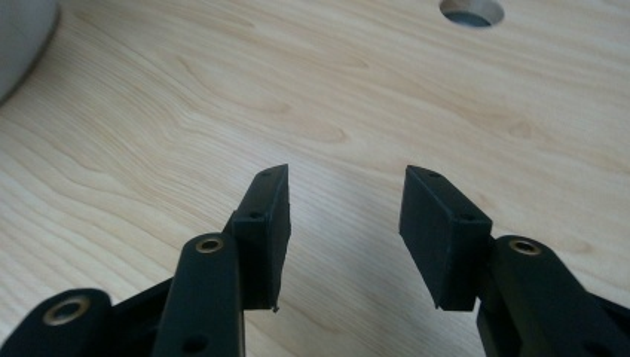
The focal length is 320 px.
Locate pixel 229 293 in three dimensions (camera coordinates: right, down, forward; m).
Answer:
(-0.015, 0.021, 0.058)

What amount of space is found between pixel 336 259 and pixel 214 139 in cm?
10.3

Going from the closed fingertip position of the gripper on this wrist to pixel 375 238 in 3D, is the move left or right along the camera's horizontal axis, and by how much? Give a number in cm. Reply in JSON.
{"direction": "right", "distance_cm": 2.2}

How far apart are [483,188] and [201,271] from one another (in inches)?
6.26

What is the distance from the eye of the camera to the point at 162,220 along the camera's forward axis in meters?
0.168

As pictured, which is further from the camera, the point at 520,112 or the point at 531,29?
the point at 531,29

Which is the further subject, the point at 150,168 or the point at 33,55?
the point at 33,55

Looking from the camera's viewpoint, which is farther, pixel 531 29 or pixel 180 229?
pixel 531 29

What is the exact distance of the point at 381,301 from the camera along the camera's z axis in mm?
145

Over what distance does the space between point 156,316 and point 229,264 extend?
1.9cm

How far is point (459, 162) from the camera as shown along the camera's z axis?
182 millimetres

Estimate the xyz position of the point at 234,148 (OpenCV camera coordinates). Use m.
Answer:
(-0.047, -0.018, 0.191)

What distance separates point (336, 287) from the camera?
0.149m

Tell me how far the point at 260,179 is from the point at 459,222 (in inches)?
2.23

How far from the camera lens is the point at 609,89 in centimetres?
20.8

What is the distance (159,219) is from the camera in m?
0.168

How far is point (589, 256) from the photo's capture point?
6.03 inches

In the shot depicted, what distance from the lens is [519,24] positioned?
246 mm

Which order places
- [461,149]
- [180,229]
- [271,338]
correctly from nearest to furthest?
[271,338]
[180,229]
[461,149]

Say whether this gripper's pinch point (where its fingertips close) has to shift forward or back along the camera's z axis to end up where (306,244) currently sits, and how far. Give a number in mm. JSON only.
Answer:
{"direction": "forward", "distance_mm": 47}

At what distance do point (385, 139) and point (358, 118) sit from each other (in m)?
0.022

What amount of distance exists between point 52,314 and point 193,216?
4.54 inches

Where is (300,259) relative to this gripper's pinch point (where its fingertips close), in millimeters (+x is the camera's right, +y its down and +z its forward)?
(-15, 31, 43)

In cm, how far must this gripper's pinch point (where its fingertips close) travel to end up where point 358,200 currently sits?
6.1

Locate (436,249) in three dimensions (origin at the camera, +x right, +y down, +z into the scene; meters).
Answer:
(0.031, 0.018, 0.083)

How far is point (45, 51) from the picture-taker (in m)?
0.242

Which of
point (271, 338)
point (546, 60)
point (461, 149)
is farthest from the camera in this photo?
point (546, 60)
